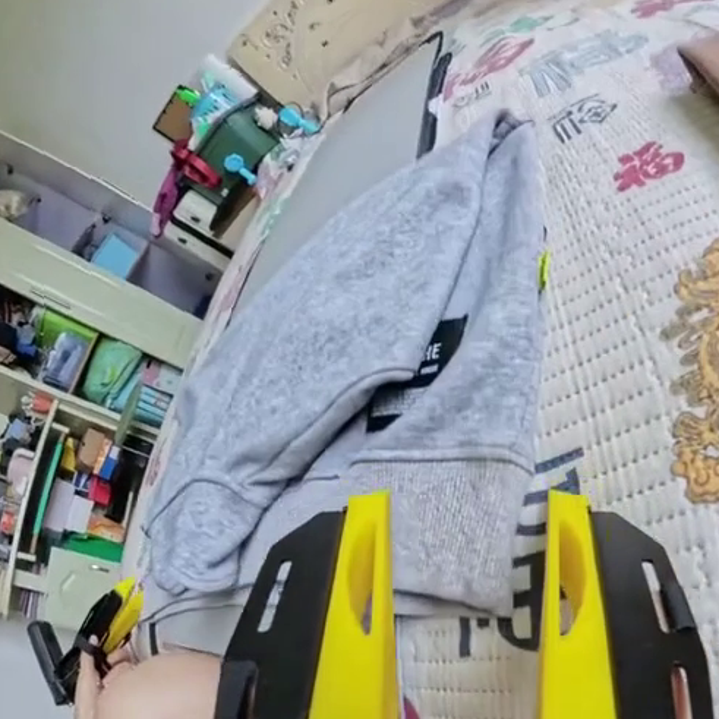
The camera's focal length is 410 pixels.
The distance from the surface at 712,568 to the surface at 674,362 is 143 mm.
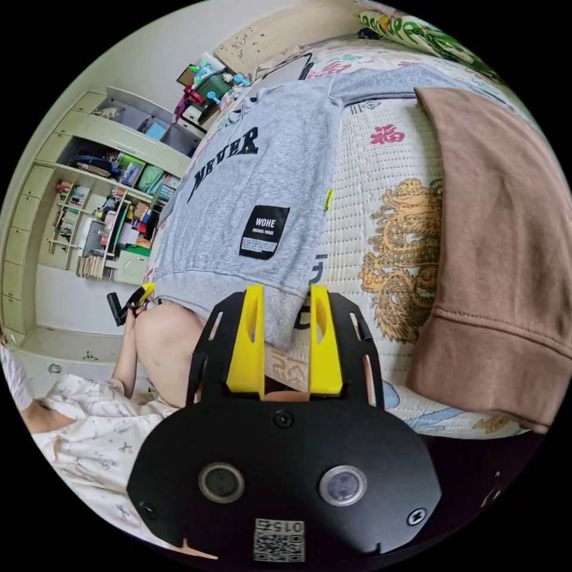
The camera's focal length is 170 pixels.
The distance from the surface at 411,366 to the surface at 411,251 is 172 mm.
